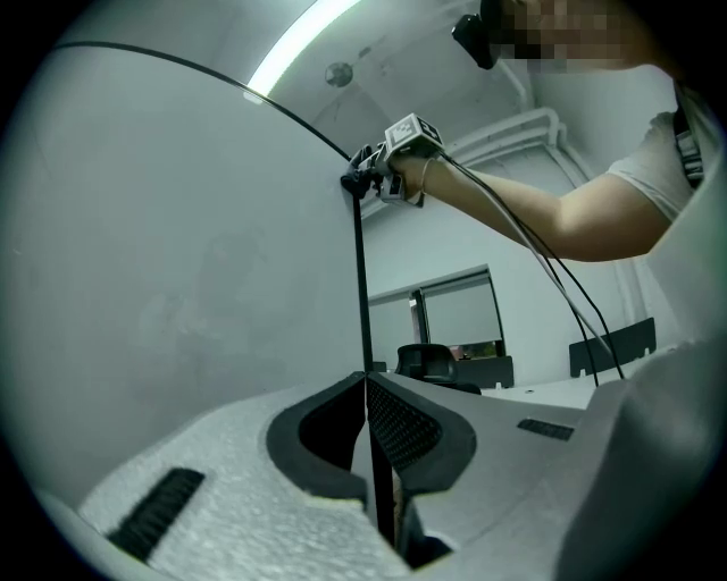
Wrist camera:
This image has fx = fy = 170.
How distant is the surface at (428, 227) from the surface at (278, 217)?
Somewhere around 185 centimeters.
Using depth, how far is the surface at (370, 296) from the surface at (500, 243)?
I'd say 150 centimeters.
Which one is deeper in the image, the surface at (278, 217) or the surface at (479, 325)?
The surface at (479, 325) is more distant.
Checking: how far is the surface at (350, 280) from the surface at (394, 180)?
Approximately 21 centimeters.
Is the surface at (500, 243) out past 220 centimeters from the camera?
No
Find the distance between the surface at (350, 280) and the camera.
Estimated at 29 centimeters.
